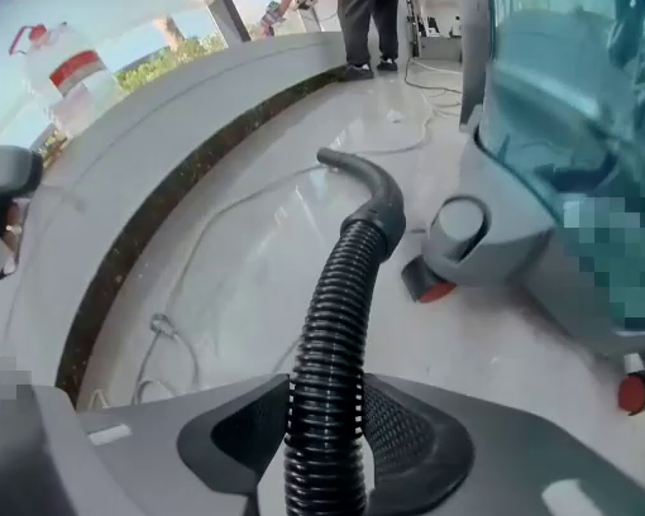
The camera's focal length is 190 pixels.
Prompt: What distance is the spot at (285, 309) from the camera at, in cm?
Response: 22.3 centimeters

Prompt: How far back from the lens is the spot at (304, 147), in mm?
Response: 468 millimeters

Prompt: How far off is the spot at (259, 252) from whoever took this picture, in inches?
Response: 11.5 inches

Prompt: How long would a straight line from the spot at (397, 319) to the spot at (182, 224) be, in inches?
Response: 21.6 inches

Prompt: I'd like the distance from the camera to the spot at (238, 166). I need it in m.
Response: 0.540 meters

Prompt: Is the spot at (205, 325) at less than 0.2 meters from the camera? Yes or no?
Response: No

